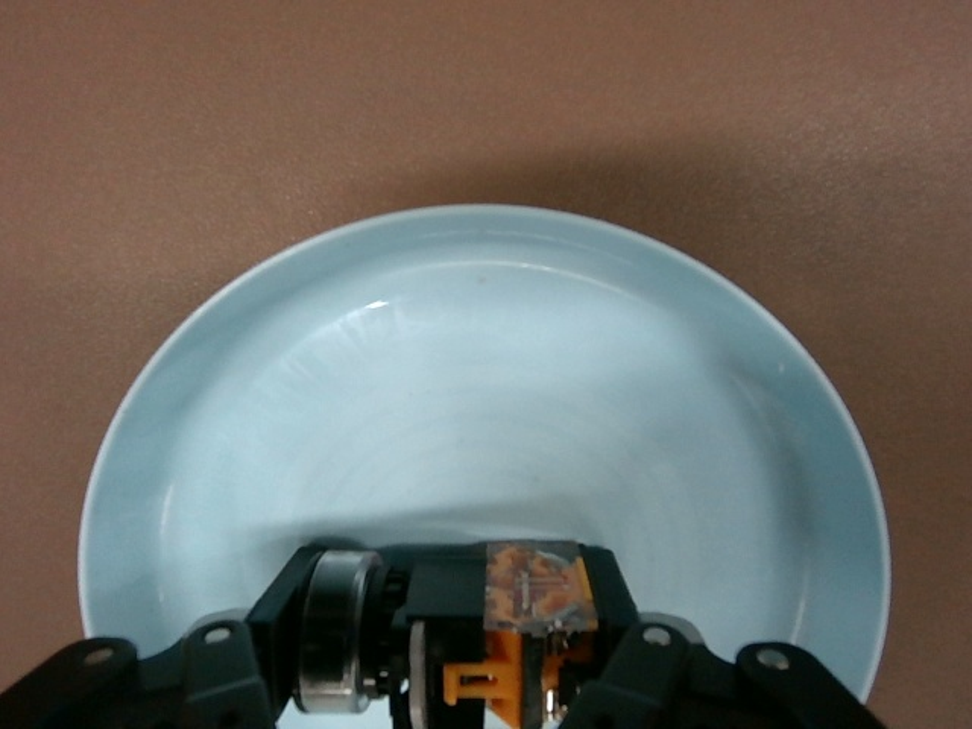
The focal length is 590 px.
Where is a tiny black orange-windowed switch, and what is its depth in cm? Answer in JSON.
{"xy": [524, 614], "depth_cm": 11.9}
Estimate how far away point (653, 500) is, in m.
0.142
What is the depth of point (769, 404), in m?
0.130
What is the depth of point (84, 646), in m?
0.103
